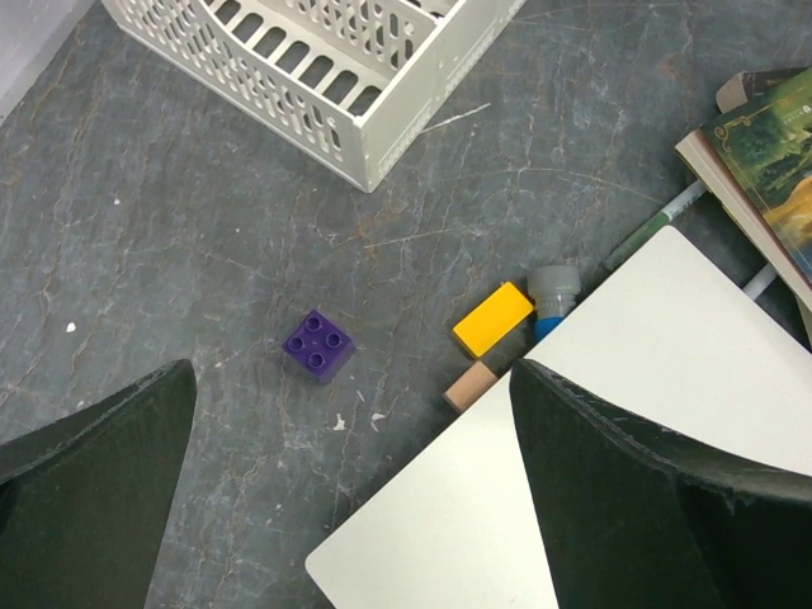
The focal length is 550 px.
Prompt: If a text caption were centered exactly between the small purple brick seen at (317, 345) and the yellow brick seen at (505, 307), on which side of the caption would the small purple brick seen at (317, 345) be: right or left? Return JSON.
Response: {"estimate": "left"}

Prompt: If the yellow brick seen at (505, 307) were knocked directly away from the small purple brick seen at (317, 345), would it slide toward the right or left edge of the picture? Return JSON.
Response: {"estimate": "right"}

